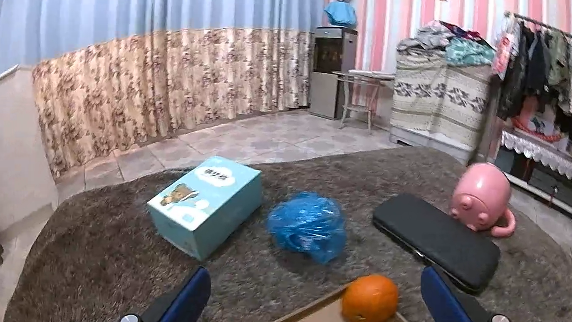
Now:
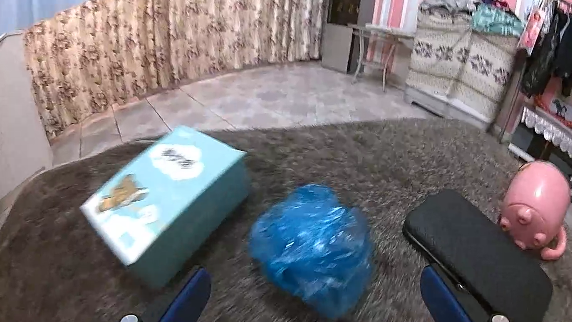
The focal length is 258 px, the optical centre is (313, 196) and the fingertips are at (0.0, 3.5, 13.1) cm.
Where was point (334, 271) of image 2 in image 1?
[322, 231]
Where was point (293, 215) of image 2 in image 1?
[294, 204]
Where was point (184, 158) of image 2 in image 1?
[221, 174]
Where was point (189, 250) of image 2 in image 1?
[226, 233]
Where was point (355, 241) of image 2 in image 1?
[334, 214]
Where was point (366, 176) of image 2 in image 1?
[343, 188]
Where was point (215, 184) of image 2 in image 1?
[244, 189]
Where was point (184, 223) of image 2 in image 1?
[225, 211]
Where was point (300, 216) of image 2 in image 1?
[299, 204]
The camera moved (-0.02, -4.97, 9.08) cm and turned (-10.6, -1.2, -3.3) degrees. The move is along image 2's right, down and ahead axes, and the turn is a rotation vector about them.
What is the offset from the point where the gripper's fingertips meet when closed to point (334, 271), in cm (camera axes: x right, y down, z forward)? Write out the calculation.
Same point in image 1: (322, 231)
Lens distortion: small
With the camera's turn undone = (322, 231) rotated by (10.6, 1.2, 3.3) degrees = (327, 184)
Disparity in y = 184 - 271 = -87 px
Pixels from centre = 184 - 196 = -12 px
Depth = (focal length * move down - pixels from centre * move ahead) / disparity = (258 * (-4.97) - (-12) * 9.08) / (-87) = (-1282.26 - (-108.96)) / (-87) = -1173.3 / (-87) = 13.5 cm
Right of the camera = (x - centre x) * depth / focal length = (334 - 313) * 13.5 / 258 = 1.1 cm
Down from the camera = (y - centre y) * depth / focal length = (271 - 196) * 13.5 / 258 = 3.9 cm
From the fingertips = (right, down, depth) - fingertips = (1.1, 3.9, 13.5) - (0.0, 3.5, 13.1) = (1.1, 0.4, 0.4) cm
Between the fingers? yes
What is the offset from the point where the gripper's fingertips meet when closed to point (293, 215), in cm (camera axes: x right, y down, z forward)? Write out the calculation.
Same point in image 1: (294, 204)
Lens distortion: small
With the camera's turn undone = (294, 204) rotated by (10.6, 1.2, 3.3) degrees = (300, 155)
Disparity in y = 155 - 215 = -60 px
Pixels from centre = 155 - 196 = -41 px
Depth = (focal length * move down - pixels from centre * move ahead) / disparity = (258 * (-4.97) - (-41) * 9.08) / (-60) = (-1282.26 - (-372.28)) / (-60) = -909.98 / (-60) = 15.2 cm
Right of the camera = (x - centre x) * depth / focal length = (293 - 313) * 15.2 / 258 = -1.2 cm
Down from the camera = (y - centre y) * depth / focal length = (215 - 196) * 15.2 / 258 = 1.1 cm
From the fingertips = (right, down, depth) - fingertips = (-1.2, 1.1, 15.2) - (0.0, 3.5, 13.1) = (-1.2, -2.4, 2.1) cm
Between the fingers? no
